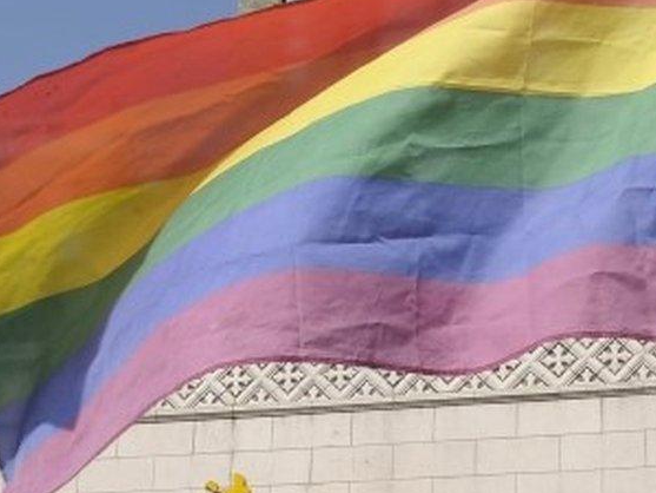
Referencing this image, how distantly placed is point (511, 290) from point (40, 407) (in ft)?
7.61

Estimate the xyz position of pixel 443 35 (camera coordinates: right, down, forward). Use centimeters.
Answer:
(55, -100, 965)

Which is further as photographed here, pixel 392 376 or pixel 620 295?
pixel 392 376

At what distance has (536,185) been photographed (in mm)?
9383

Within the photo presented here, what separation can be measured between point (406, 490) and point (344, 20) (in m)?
5.46

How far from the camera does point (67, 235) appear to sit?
32.4 ft

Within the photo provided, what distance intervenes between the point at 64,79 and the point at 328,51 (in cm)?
131

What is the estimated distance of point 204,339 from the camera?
9.33m

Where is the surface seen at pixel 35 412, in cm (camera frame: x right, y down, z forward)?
(-139, 79, 966)

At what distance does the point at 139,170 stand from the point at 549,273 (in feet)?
7.00

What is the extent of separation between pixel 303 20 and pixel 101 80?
3.40 ft

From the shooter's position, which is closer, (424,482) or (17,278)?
(17,278)

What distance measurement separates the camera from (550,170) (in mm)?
9389

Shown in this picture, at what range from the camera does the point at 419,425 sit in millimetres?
14704

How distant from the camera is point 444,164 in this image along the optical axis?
9.50 m

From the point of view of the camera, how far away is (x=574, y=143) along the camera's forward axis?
9.39m

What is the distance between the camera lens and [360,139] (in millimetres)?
9575

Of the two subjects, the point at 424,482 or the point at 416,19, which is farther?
the point at 424,482

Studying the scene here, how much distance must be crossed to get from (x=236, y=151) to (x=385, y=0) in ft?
3.39

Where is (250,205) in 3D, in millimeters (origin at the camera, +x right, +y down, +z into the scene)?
(-370, -194, 9661)

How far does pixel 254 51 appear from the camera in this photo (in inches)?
390
